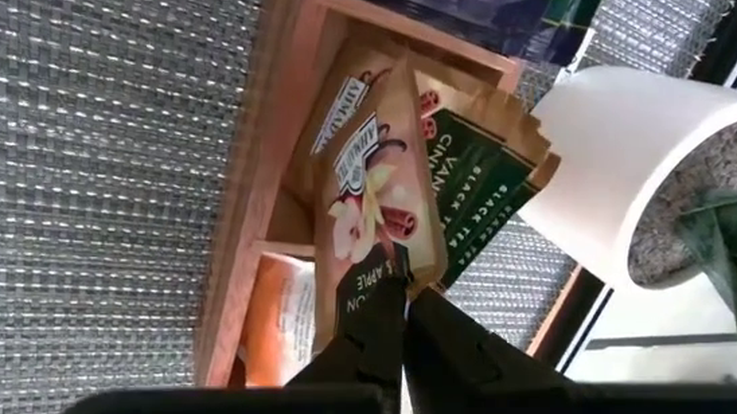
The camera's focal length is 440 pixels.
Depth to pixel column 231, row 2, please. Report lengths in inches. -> 5.8 inches.
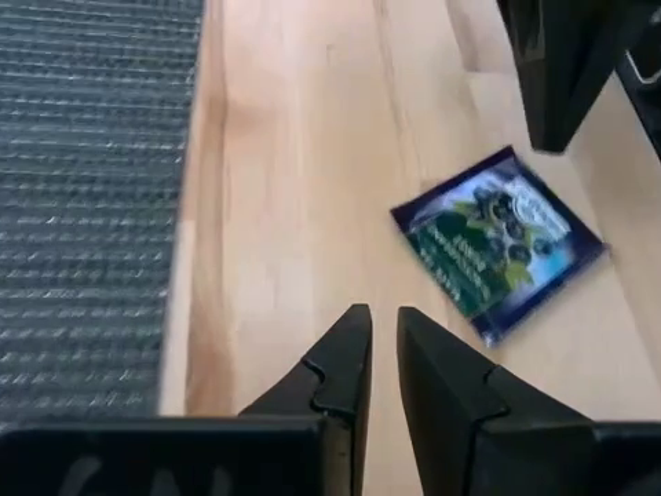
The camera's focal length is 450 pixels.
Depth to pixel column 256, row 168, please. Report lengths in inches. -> 7.6 inches.
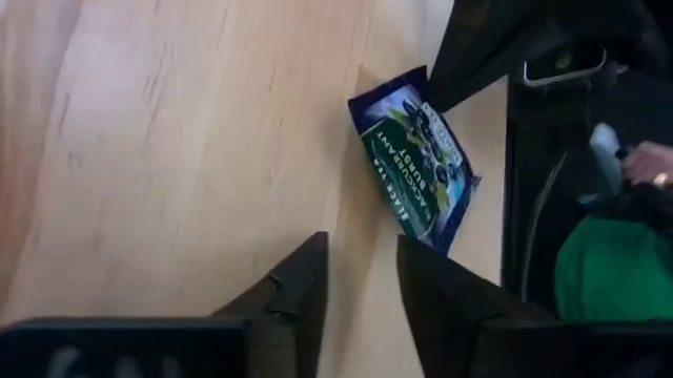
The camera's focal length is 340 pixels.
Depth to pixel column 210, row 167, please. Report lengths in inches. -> 3.4 inches.
